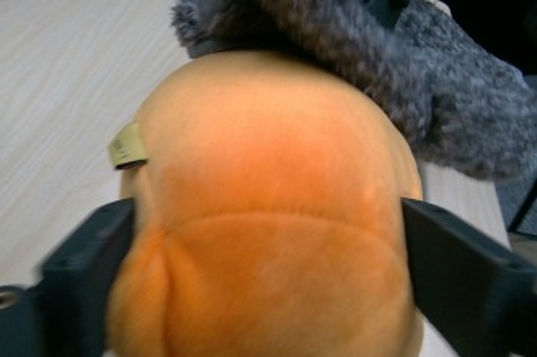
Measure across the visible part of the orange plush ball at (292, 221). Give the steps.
Actual span ≈ 6.2 cm
Endpoints: (137, 221), (402, 221)
Span in the image = 402 - 137 = 265 px
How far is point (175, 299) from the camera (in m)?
0.074
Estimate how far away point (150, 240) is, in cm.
7.9
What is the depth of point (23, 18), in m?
0.395
